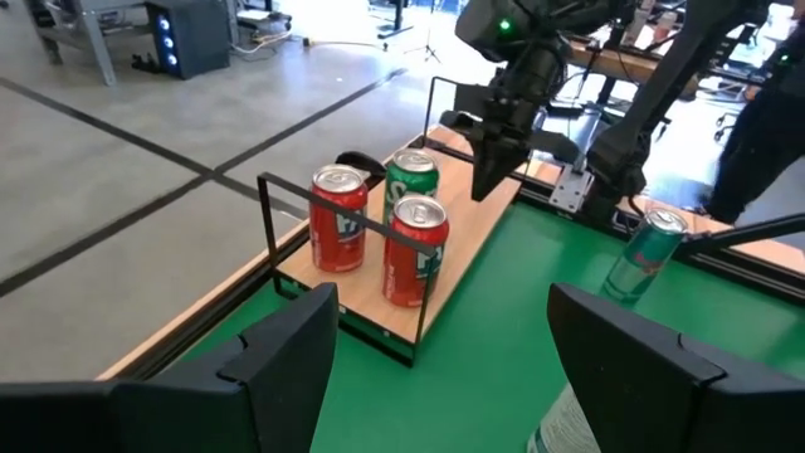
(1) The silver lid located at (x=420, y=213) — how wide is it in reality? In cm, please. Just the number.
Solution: 5.3
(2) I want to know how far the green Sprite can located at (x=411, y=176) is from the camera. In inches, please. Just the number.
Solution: 18.8
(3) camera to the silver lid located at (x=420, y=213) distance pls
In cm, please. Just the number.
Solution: 42.3
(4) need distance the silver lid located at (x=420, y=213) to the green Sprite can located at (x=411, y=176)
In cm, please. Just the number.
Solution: 7.1
